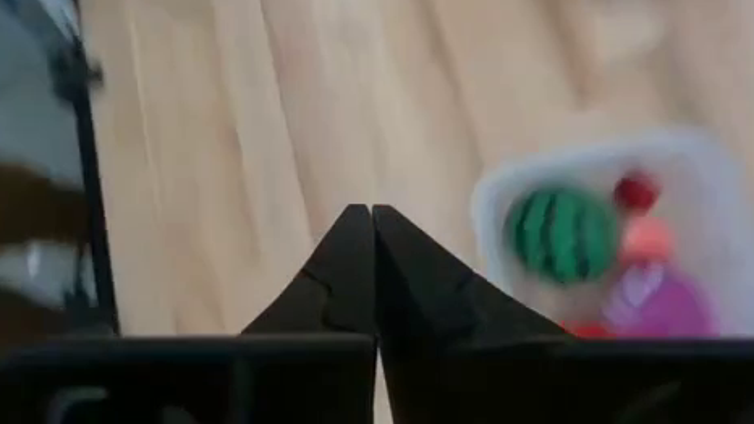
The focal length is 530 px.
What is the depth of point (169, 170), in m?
0.45
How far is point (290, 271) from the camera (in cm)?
39.4
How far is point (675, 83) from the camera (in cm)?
32.0
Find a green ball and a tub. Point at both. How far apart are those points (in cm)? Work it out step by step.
Green ball: pixel (562, 235), depth ≈ 27.7 cm
Tub: pixel (720, 245), depth ≈ 30.1 cm
Offset across the image ≈ 10.4 cm
Depth offset = 30.1 - 27.7 = 2.4 cm
Distance = √(offset across the image² + depth offset²) = √(10.4² + 2.4²) = 10.7 cm
